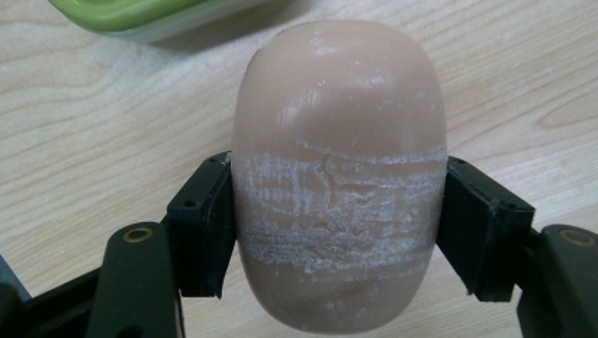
Question: What's the camera depth reading for pixel (112, 147)? Round it.
Answer: about 15 cm

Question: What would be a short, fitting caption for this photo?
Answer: Worn, rounded bar between black gripper jaws

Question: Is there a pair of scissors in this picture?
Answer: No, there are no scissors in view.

Question: How far does the soap near (340, 170) lie from the point of view of this shot? Round it.
Answer: about 7 cm

Question: From this vantage point, how far off is pixel (373, 299)? Round it.
Answer: about 8 cm

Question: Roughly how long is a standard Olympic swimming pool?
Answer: A standard Olympic swimming pool is 50 metres long.

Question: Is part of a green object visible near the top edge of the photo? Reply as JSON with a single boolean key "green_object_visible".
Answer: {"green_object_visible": true}

